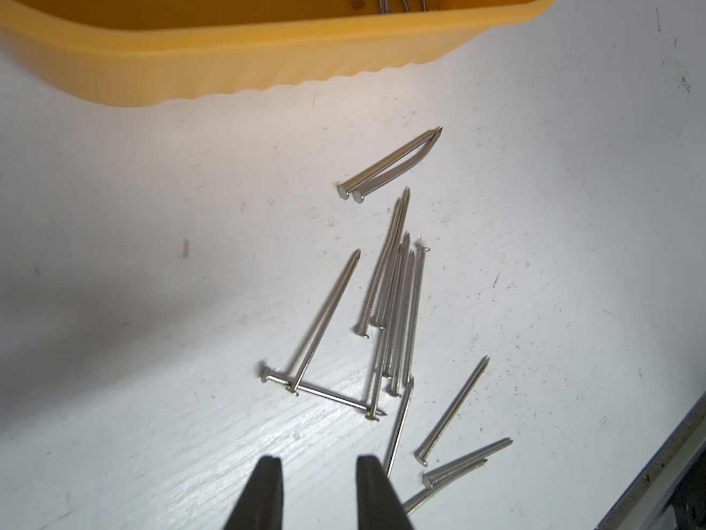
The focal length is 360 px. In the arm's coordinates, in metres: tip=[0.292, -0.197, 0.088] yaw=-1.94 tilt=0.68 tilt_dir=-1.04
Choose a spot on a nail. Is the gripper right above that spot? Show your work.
Nail: at (424, 449)
Going straight down, the gripper lands at: (250, 394)
Offset right in the picture ~ 0.099 m
Offset up in the picture ~ -0.041 m
Picture right, in the arm's axes = (cos(yaw), sin(yaw)) = (cos(-1.94), sin(-1.94)) = (-0.361, -0.933)
Picture up, in the arm's axes = (-sin(yaw), cos(yaw)) = (0.933, -0.361)
Move = offset right * picture right + offset up * picture up = 0.099 * (-0.361, -0.933) + (-0.041) * (0.933, -0.361) = (-0.074, -0.078) m
Goal = tip + move = (0.292, -0.197) + (-0.074, -0.078) = (0.218, -0.275) m
Distance to move = sqrt((-0.074)**2 + (-0.078)**2) = 0.108 m
Lined up (within 0.02 m)? 0.108 >= 0.02, so no
